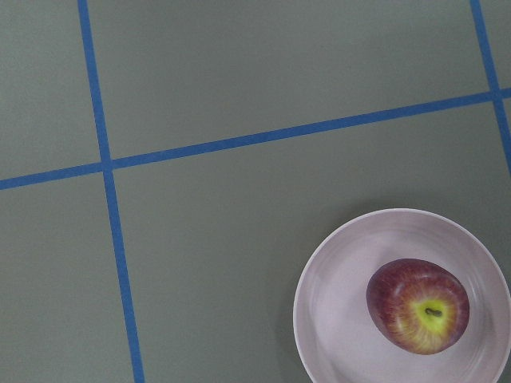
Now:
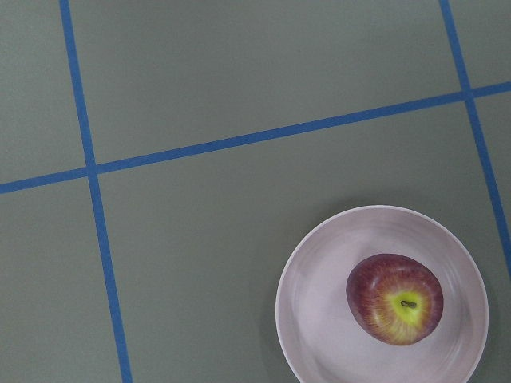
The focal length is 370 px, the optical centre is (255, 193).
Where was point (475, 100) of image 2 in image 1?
[504, 101]
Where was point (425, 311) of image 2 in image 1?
[450, 320]
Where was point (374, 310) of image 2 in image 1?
[398, 318]
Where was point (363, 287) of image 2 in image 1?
[387, 294]
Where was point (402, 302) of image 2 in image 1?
[427, 310]
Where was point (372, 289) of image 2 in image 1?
[396, 296]
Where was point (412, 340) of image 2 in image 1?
[436, 349]
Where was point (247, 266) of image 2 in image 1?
[264, 268]
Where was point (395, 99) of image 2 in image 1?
[420, 98]
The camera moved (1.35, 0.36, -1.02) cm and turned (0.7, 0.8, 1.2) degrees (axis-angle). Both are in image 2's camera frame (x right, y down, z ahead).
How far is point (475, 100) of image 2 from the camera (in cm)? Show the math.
Match in image 1: (504, 101)
Lens distortion: small
Corrected for the turn = (504, 101) rotated by (-0.7, -0.8, -1.2) degrees = (494, 102)
Shift in x = 494 − 475 = 19 px
Pixels from centre = 494 − 255 = 239 px
Depth = (focal length × move right − pixels from centre × move ahead) / shift = (370 × 1.35 − 239 × (-1.02)) / 19 = (499.5 − (-243.78)) / 19 = 743.28 / 19 = 39.1 cm
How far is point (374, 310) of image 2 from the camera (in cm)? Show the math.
Match in image 1: (398, 318)
Lens distortion: small
Corrected for the turn = (398, 318) rotated by (-0.7, -0.8, -1.2) degrees = (395, 319)
Shift in x = 395 − 374 = 21 px
Pixels from centre = 395 − 255 = 140 px
Depth = (focal length × move right − pixels from centre × move ahead) / shift = (370 × 1.35 − 140 × (-1.02)) / 21 = (499.5 − (-142.8)) / 21 = 642.3 / 21 = 30.6 cm
